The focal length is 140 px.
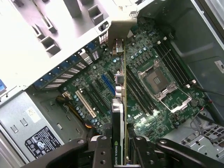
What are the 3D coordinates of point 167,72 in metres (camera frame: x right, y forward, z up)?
(0.158, 0.388, 0.038)

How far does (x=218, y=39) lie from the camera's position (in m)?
0.239

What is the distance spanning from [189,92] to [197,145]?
14.4cm

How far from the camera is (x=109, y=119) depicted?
38.6 cm

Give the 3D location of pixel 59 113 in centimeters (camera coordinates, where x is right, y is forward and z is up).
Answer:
(-11.4, 30.1, -6.1)

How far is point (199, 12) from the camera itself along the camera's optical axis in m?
0.236

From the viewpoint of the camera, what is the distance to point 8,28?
1.285 feet

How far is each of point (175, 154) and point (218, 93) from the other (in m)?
0.313

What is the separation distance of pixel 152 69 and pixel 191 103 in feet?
0.486

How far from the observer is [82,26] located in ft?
1.290

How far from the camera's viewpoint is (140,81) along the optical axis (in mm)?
386

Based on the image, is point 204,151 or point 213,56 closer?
point 213,56

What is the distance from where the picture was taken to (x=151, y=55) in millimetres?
379

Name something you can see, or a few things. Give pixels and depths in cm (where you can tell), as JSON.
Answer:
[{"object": "motherboard", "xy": [142, 47], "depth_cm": 38.4}, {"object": "gpu", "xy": [121, 104]}, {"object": "case", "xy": [196, 34], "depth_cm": 28.8}]

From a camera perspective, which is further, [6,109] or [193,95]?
[193,95]

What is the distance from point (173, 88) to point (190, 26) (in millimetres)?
162

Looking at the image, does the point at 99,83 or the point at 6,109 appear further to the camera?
the point at 99,83

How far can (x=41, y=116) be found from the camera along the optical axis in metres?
0.236
